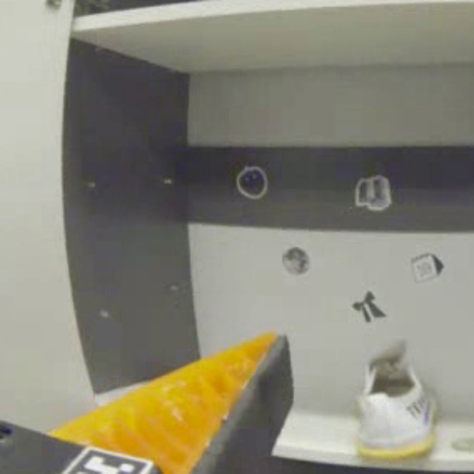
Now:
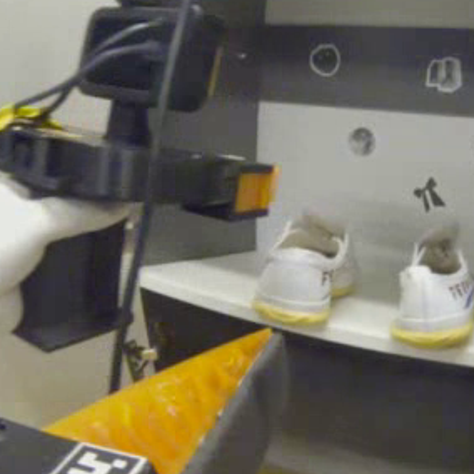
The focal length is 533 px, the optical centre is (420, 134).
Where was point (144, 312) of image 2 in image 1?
hidden
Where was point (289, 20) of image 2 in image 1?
[212, 142]
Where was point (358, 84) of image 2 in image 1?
[287, 205]
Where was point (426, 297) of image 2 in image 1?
[387, 420]
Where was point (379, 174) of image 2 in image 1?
[316, 293]
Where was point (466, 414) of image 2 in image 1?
out of view
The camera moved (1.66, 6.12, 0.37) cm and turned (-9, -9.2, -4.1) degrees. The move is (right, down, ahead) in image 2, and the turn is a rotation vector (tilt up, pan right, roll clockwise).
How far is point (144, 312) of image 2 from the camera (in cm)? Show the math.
In image 1: hidden, so can't triangulate
Depth by eye ≈ 50.1 cm
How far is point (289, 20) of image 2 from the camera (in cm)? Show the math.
In image 1: (212, 142)
Lens distortion: too large to triangulate
Depth by eye ≈ 71.0 cm
